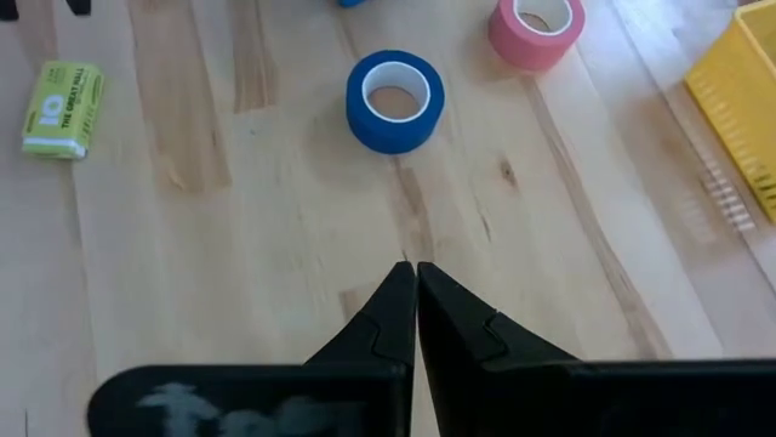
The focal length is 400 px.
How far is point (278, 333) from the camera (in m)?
0.220
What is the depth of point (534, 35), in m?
0.265
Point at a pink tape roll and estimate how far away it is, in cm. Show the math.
Position in the image: (531, 47)
Opposite edges: (489, 35), (578, 35)
Apparent size = 578 - 489 = 89 px
Physical size: about 6.0 cm
Depth = focal length * physical size / apparent size = 400 * 6.0 / 89 = 27.0 cm
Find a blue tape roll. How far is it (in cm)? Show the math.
Position in the image: (392, 67)
Opposite edges: (395, 51), (395, 153)
Apparent size = 153 - 51 = 102 px
Physical size: about 6.3 cm
Depth = focal length * physical size / apparent size = 400 * 6.3 / 102 = 24.7 cm
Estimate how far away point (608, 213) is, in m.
0.262
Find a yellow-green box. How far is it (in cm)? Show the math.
Position in the image: (63, 109)
Opposite edges: (51, 157), (74, 63)
Apparent size = sqrt((74 - 51)^2 + (157 - 63)^2) = 97 px
Physical size: about 5.9 cm
Depth = focal length * physical size / apparent size = 400 * 5.9 / 97 = 24.3 cm
